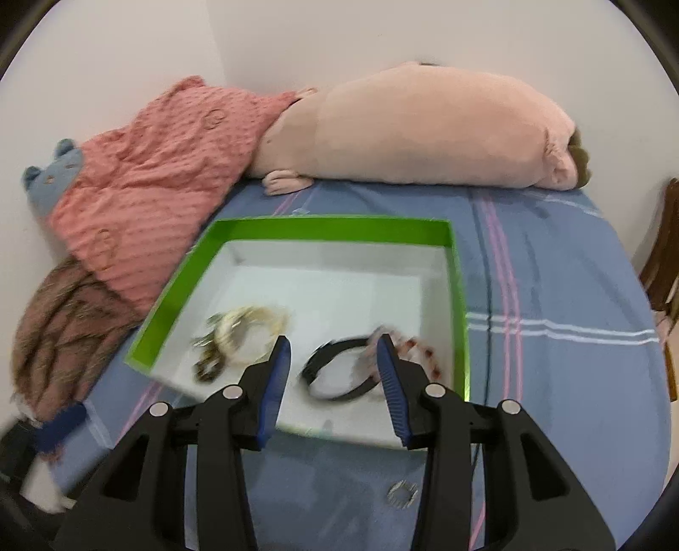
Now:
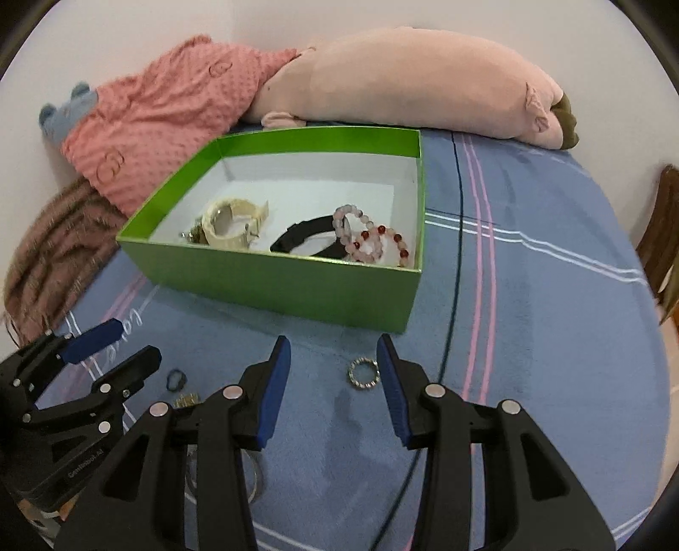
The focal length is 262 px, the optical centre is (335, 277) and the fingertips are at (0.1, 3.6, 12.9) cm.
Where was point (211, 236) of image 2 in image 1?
[230, 352]
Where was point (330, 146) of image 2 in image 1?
[349, 235]
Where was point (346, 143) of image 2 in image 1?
[366, 233]
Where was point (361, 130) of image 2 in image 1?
[384, 220]
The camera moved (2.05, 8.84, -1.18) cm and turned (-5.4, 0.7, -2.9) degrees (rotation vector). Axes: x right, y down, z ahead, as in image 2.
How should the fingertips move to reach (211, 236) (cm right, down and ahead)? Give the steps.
Same point in image 1: (230, 352)
Lens distortion: too large to triangulate
Depth ≈ 23.6 cm
Right of the camera ≈ -12.3 cm
Down from the camera ≈ -4.0 cm
Offset = (right, down, depth) − fingertips = (-12.3, -4.0, 23.6) − (0.1, 3.6, 12.9) = (-12.4, -7.6, 10.7) cm
Is that point where the fingertips would close? no
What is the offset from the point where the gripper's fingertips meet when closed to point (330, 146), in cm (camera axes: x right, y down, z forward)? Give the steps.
Same point in image 1: (349, 235)
Lens distortion: too large to triangulate
Depth ≈ 28.5 cm
Right of the camera ≈ -0.5 cm
Down from the camera ≈ -15.7 cm
Offset = (right, down, depth) − fingertips = (-0.5, -15.7, 28.5) − (0.1, 3.6, 12.9) = (-0.6, -19.3, 15.6) cm
Is that point where the fingertips would close? no
